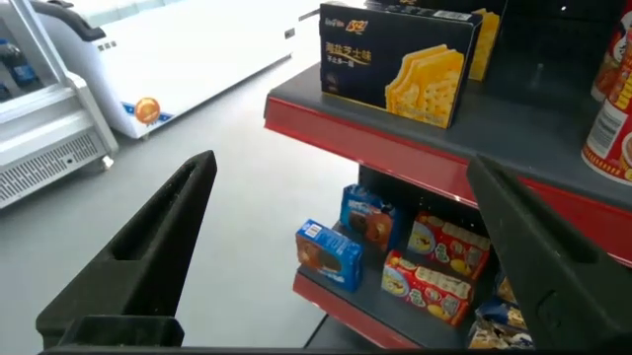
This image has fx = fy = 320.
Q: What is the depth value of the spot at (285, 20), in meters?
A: 2.471 m
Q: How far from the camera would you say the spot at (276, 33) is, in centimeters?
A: 243.1 cm
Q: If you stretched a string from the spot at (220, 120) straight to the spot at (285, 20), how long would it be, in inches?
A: 42.6 in
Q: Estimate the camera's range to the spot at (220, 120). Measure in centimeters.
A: 193.4 cm
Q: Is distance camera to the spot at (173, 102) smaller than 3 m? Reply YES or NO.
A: YES
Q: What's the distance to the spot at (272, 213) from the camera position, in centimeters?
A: 137.1 cm
